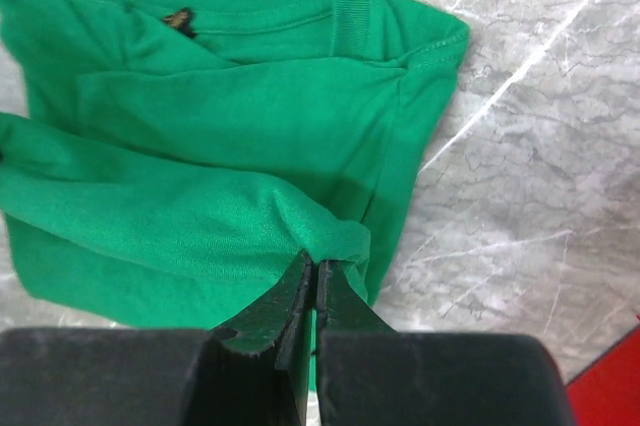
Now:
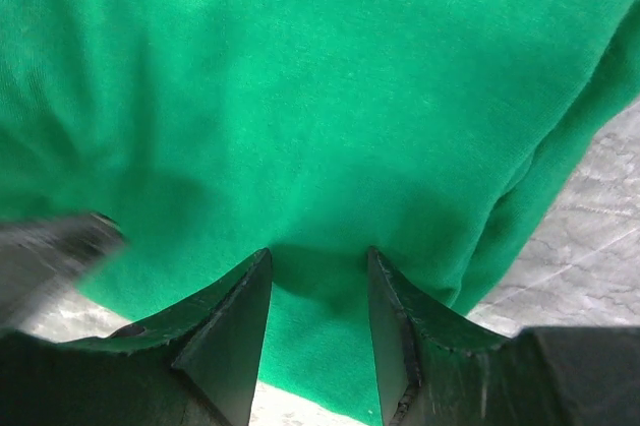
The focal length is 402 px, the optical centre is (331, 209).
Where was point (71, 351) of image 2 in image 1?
on the gripper
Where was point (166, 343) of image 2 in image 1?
on the gripper
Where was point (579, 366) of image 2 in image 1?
on the gripper
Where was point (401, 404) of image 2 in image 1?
on the gripper
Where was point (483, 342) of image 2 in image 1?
on the gripper
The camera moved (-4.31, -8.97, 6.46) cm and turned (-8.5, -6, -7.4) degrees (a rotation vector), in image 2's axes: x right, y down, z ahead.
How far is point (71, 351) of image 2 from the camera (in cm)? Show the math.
In image 1: it moves with the camera, so can't triangulate
Depth ≈ 4.2 cm
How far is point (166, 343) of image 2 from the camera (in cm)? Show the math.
In image 1: it moves with the camera, so can't triangulate
Depth ≈ 6.3 cm
